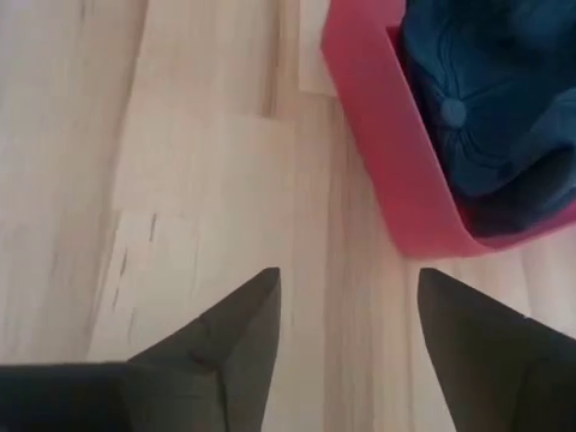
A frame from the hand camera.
Estimate the distance that separates the red bin at [385, 156] and the point at [562, 239]. (Unit: centimeters) Format: JSON
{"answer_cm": 16.2}
